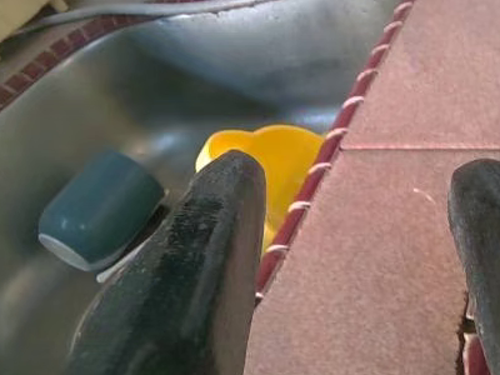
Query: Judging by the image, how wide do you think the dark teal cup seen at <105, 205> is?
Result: 10.4 centimeters.
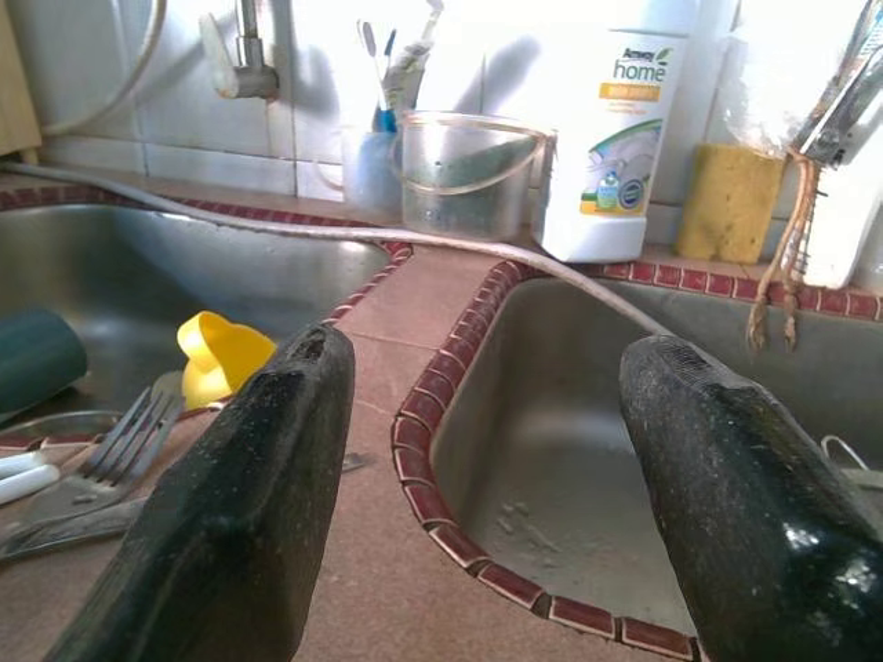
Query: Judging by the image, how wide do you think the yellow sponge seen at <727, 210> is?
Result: 6.3 centimeters.
